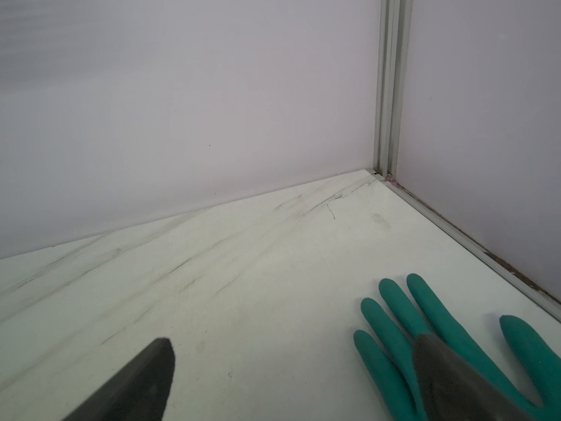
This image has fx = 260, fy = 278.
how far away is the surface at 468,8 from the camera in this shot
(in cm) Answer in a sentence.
The camera is separated from the surface at 468,8 by 27.7 centimeters.
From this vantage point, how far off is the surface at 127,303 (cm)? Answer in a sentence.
The surface at 127,303 sits 27.7 centimeters from the camera.
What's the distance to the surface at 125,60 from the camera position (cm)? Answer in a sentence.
From the lens, the surface at 125,60 is about 33.1 centimeters away.
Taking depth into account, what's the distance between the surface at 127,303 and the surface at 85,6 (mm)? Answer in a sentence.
The distance separating the surface at 127,303 and the surface at 85,6 is roughly 319 millimeters.
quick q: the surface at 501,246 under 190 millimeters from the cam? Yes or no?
No
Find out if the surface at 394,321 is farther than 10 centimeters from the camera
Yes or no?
Yes
